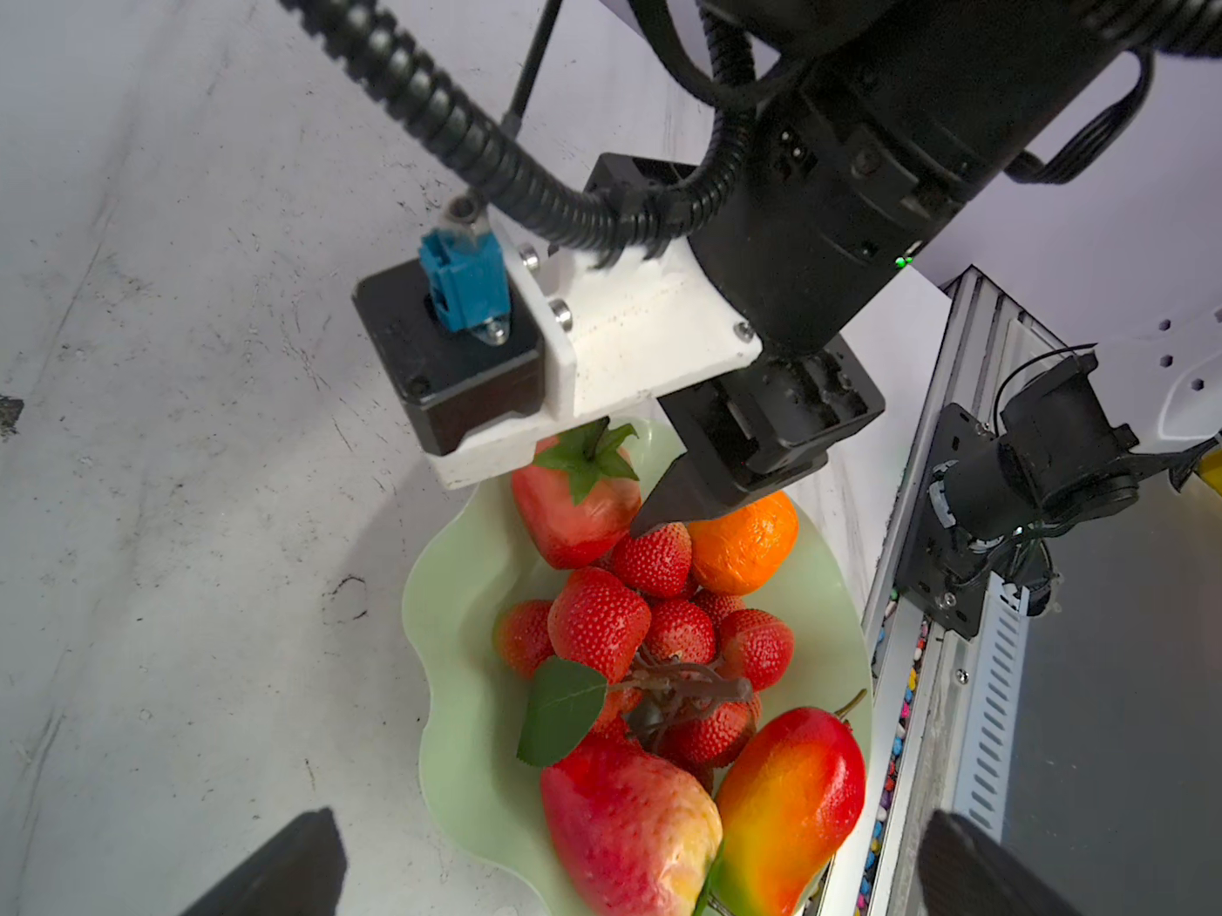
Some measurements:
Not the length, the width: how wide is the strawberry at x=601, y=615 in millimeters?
Approx. 36mm.
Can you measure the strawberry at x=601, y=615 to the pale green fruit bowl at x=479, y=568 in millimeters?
Approx. 73mm.
